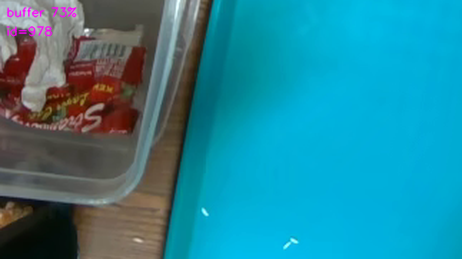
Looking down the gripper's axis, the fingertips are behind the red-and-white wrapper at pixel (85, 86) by 15.6 cm.
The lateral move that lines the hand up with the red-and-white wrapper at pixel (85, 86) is 11.9 cm left.
